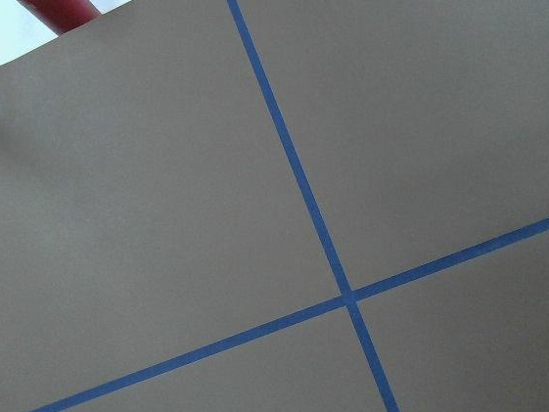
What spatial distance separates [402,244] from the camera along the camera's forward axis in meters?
0.418

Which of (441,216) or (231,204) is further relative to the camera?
(231,204)

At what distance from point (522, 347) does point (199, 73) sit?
0.407 metres

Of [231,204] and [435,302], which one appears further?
[231,204]

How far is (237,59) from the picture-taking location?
0.488 m

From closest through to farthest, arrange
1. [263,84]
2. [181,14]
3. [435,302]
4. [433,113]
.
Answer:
[435,302] → [433,113] → [263,84] → [181,14]

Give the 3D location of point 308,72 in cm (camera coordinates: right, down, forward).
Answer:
(3.5, -13.6, 46.9)

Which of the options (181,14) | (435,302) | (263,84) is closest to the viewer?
(435,302)

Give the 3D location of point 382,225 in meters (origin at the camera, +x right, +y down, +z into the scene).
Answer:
(0.100, 0.018, 0.425)

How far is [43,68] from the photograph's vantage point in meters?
0.538

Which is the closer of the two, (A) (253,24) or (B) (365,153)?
(B) (365,153)

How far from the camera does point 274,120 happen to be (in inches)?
18.38

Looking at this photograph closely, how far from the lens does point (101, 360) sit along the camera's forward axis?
1.491 feet

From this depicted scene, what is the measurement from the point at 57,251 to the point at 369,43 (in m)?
0.393

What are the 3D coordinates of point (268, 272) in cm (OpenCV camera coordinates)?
(-0.6, 6.4, 43.8)

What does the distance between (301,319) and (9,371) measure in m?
0.316

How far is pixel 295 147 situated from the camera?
45.7 cm

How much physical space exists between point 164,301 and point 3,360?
192 mm

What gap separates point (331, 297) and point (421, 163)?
5.92 inches

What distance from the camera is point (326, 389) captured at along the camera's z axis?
1.336 ft

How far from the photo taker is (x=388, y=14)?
46.4 cm

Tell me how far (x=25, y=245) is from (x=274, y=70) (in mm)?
330

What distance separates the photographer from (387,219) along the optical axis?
42.5 cm
